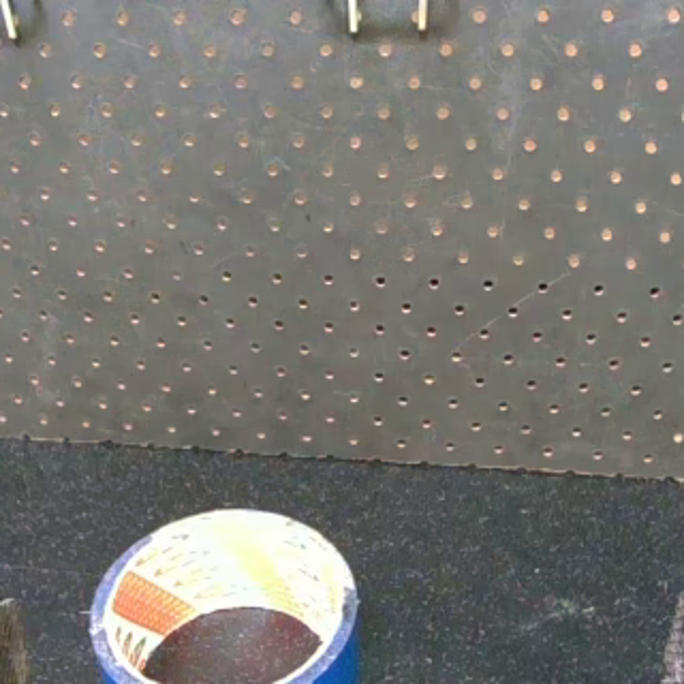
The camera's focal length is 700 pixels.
Question: Say the pegboard at pixel (567, 236) is blown rightward. Does it drift toward the middle or the edge of the image?
1) the edge 2) the middle
Answer: 1) the edge

Question: If the image were rotated a full 360 degrees, which side would the tape roll be on, left or right?
1) left 2) right
Answer: 1) left

Question: To get the tape roll farther from the gripper, should someone slide it left or right in the camera image?
1) left 2) right
Answer: 1) left

